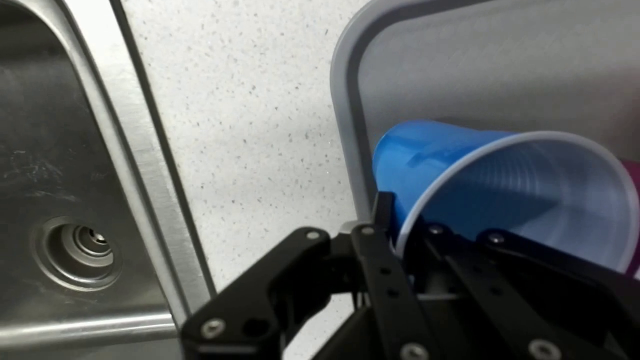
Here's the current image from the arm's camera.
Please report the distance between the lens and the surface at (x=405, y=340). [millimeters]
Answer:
73 millimeters
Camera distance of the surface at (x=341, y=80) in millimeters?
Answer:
261 millimeters
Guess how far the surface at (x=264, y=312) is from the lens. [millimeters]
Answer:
91 millimeters
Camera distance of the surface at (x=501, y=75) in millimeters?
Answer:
262 millimeters
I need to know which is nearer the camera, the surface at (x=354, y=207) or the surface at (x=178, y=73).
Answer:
The surface at (x=178, y=73)
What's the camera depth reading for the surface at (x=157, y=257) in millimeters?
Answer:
320 millimeters
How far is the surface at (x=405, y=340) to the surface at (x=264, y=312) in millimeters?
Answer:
36 millimeters
